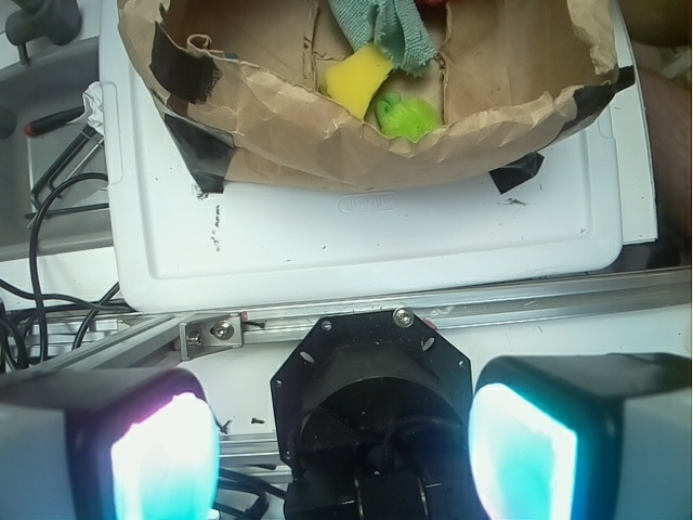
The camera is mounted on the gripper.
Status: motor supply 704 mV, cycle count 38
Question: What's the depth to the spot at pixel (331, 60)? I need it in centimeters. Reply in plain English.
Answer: Approximately 28.3 cm.

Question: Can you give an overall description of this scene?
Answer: A brown paper or cardboard container patched with black tape sits on a white plastic lid and holds a few colourful soft items. In front of it are a metal frame, a black mount and two brightly glowing gripper fingers. Cables and some tools lie off to the left.

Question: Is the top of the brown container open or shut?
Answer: Open

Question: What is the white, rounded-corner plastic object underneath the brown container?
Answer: It looks like the lid of a plastic storage bin.

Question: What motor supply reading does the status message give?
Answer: 704 mV

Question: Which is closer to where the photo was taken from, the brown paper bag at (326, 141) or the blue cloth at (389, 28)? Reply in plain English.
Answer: That would be the brown paper bag.

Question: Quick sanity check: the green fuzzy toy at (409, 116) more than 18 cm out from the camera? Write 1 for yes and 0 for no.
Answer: 1

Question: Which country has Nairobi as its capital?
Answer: Kenya

